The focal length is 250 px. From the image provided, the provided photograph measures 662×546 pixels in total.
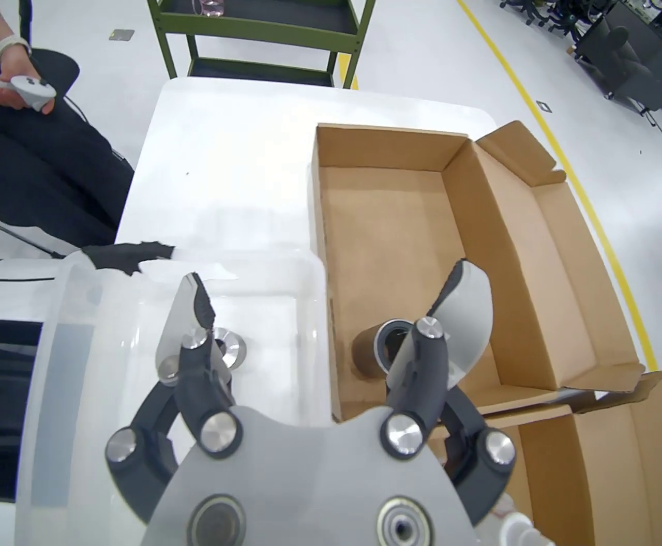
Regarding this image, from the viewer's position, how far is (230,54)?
1310 millimetres

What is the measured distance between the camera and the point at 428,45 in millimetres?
1647

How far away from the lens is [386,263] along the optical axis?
12.14 inches

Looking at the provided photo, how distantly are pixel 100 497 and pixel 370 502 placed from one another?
11.91 inches

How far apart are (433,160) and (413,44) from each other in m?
1.94

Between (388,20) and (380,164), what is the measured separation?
2171 millimetres

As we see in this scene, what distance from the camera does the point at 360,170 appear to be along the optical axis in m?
0.36

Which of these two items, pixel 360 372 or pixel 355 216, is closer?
pixel 360 372

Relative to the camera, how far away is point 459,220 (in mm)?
339

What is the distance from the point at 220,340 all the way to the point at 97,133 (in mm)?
620

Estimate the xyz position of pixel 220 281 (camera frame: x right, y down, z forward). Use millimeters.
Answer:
(-99, 17, 243)

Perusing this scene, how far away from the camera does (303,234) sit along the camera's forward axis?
0.32 m

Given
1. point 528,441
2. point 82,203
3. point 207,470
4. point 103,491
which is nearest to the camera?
point 207,470

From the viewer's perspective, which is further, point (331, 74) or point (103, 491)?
point (331, 74)

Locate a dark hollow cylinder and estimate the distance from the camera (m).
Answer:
[373, 356], 0.209 m

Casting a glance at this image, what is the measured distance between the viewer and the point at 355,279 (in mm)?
296

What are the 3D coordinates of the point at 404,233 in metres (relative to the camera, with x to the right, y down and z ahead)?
(0.112, -0.041, 0.328)

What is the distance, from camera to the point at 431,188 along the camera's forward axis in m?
0.36

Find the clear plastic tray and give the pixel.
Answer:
[280,309]
